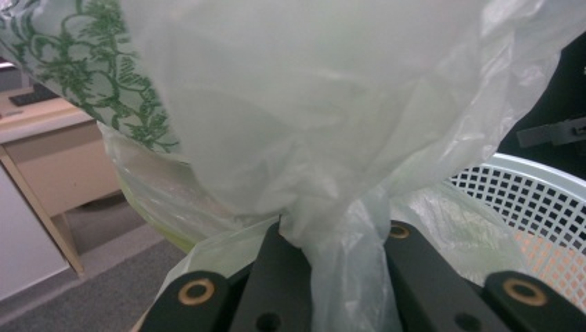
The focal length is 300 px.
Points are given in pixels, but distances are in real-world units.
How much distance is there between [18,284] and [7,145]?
58.4cm

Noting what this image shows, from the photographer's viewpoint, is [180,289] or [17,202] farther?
[17,202]

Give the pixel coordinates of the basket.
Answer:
(532, 201)

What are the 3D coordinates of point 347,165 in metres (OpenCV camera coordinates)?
(0.013, 0.000, 0.071)

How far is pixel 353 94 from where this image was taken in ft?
0.217

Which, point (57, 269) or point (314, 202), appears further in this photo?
point (57, 269)

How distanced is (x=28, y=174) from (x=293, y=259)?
150.8 centimetres

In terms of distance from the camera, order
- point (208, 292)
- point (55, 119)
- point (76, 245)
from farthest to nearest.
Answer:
point (76, 245), point (55, 119), point (208, 292)

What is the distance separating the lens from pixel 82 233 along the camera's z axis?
1.638 meters

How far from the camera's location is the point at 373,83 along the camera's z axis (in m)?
0.066

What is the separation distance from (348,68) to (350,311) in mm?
53

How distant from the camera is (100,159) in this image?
1.324 meters

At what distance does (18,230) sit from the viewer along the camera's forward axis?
46.26 inches

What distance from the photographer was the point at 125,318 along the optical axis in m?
1.167

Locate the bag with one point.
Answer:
[311, 125]

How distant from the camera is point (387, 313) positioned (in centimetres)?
6.5

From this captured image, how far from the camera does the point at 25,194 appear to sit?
3.818 ft

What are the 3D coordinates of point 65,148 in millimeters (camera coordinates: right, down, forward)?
(-935, -72, 1221)

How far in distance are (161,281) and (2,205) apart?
2.142 feet
